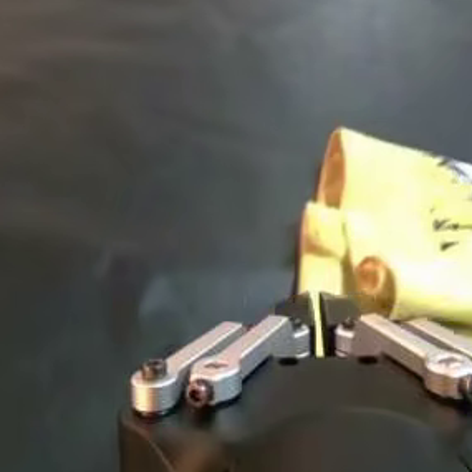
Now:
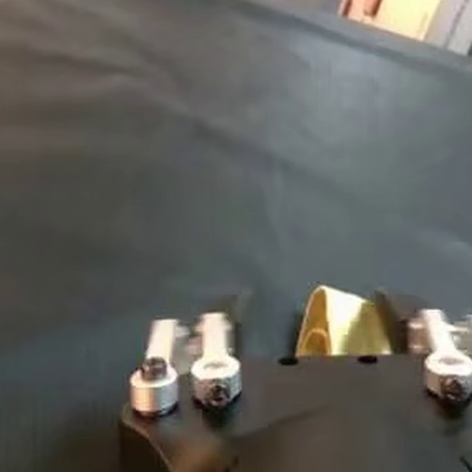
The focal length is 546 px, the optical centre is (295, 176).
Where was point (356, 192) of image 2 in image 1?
[360, 82]
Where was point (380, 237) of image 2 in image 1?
[378, 111]
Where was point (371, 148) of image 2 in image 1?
[370, 52]
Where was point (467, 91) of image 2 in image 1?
[448, 9]
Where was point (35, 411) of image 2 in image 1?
[173, 198]
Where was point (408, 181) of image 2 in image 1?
[399, 75]
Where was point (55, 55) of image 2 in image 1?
out of view
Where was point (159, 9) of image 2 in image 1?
out of view
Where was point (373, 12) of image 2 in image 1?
out of view
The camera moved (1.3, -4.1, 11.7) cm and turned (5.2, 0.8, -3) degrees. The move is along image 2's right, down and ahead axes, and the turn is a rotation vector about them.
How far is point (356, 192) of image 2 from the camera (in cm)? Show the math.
In image 1: (360, 82)
Lens distortion: small
With the camera's turn undone = (360, 82) rotated by (-5.2, -0.8, 3) degrees = (355, 136)
Parallax in y = 136 - 192 = -56 px
Pixels from centre = 136 - 176 = -40 px
Depth = (focal length · move down - pixels from centre · move ahead) / parallax = (546 · (-4.1) - (-40) · 11.7) / (-56) = (-2238.6 - (-468)) / (-56) = -1770.6 / (-56) = 31.6 cm
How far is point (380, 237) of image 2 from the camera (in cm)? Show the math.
In image 1: (378, 111)
Lens distortion: small
With the camera's turn undone = (378, 111) rotated by (-5.2, -0.8, 3) degrees = (372, 165)
Parallax in y = 165 - 237 = -72 px
Pixels from centre = 165 - 176 = -11 px
Depth = (focal length · move down - pixels from centre · move ahead) / parallax = (546 · (-4.1) - (-11) · 11.7) / (-72) = (-2238.6 - (-128.7)) / (-72) = -2109.9 / (-72) = 29.3 cm
